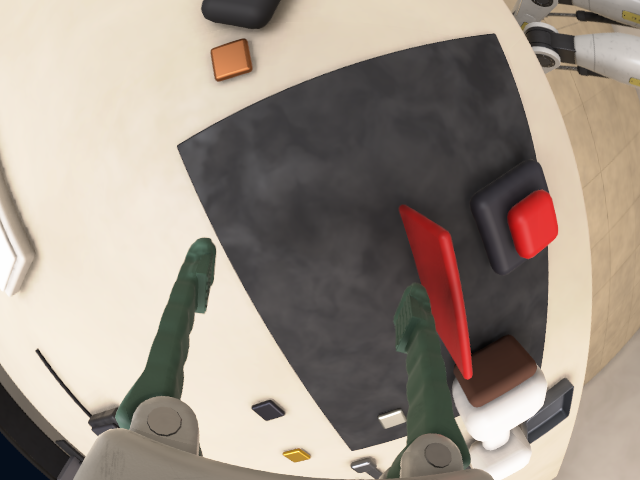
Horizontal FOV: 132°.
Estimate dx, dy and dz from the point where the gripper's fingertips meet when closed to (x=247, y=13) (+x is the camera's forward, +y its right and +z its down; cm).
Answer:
(-1.6, -4.9, -20.2)

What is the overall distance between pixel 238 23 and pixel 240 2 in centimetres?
1.9

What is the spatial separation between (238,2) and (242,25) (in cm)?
2.1

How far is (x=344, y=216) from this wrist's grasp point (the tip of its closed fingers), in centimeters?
7.9

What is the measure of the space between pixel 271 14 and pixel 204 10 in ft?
0.186

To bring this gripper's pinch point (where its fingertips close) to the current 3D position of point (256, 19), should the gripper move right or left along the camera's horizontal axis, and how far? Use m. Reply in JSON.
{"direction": "left", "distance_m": 0.042}

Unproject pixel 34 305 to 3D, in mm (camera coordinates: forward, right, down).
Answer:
(275, -470, 108)

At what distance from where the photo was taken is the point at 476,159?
0.215m

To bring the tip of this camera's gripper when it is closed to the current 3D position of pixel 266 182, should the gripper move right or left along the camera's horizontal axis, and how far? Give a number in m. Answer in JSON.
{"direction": "left", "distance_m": 0.037}

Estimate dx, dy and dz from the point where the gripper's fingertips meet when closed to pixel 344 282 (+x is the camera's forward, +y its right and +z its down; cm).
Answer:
(7.5, 2.9, 1.0)

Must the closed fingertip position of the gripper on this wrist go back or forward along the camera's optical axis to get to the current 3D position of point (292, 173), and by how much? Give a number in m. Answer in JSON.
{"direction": "forward", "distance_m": 0.046}

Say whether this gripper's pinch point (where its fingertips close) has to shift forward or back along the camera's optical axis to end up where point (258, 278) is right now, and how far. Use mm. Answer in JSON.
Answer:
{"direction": "forward", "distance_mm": 74}

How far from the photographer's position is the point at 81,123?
0.665 feet

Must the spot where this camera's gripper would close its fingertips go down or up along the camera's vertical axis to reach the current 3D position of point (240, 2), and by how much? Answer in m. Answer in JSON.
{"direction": "up", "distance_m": 0.212}

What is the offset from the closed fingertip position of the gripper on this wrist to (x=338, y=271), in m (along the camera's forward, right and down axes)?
(0.072, 0.023, 0.000)

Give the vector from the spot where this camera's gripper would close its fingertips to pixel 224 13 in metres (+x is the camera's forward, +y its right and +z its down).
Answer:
(-0.015, -0.069, -0.207)

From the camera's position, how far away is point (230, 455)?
35.4cm

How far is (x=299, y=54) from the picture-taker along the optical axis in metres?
0.194

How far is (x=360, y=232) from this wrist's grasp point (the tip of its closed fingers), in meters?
0.081

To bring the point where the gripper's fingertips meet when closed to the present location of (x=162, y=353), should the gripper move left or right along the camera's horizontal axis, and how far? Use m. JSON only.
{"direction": "left", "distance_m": 0.045}
